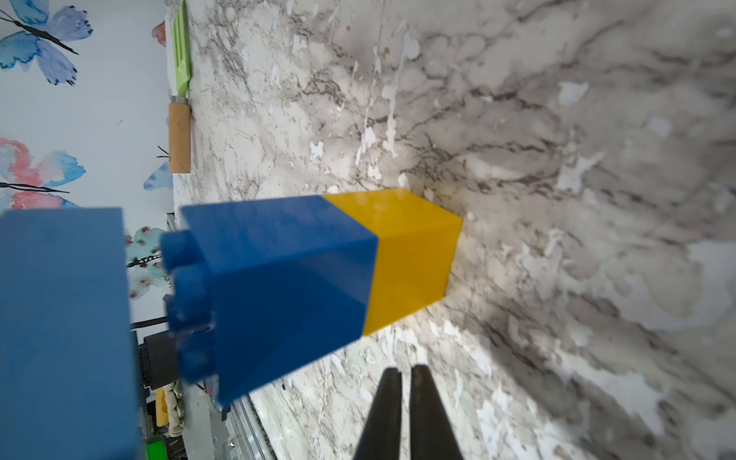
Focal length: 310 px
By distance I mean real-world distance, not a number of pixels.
Measured point to point, the spot at (335, 148) and the spot at (612, 417) are 14.5 centimeters apart.
The distance from the camera to the spot at (612, 417) is 7.7 centimeters.
The spot at (347, 218) lies at roughly 8.9 centimeters from the camera.
The depth of the spot at (336, 386) is 19.4 centimeters.
In this image, the depth of the spot at (303, 370) is roughly 22.7 centimeters.
Going straight from the spot at (303, 370) to the spot at (336, 386) covers 4.3 centimeters.
The spot at (335, 148) sits deeper in the scene than the spot at (302, 325), by 8.3 centimeters.
The spot at (594, 353) appears at a camera distance of 7.8 centimeters.
